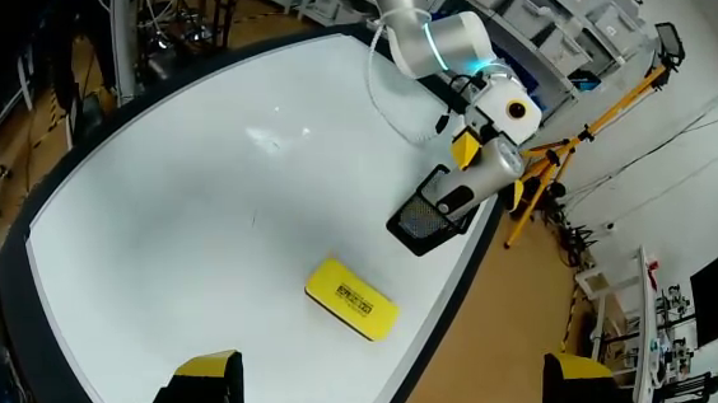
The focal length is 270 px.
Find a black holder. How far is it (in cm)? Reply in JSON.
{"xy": [427, 216], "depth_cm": 32.9}
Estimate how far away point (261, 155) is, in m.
0.341
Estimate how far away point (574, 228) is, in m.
2.277
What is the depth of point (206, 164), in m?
0.296
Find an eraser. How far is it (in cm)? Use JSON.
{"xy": [351, 299], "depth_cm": 29.8}
